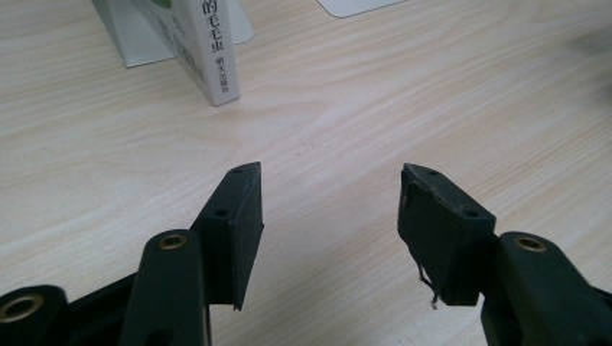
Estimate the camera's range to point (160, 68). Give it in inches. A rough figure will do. 8
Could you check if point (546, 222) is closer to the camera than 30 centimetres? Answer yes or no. Yes
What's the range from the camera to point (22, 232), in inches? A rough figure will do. 5
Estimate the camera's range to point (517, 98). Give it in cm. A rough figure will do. 21
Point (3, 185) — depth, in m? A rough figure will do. 0.15
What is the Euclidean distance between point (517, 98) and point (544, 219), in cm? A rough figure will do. 9
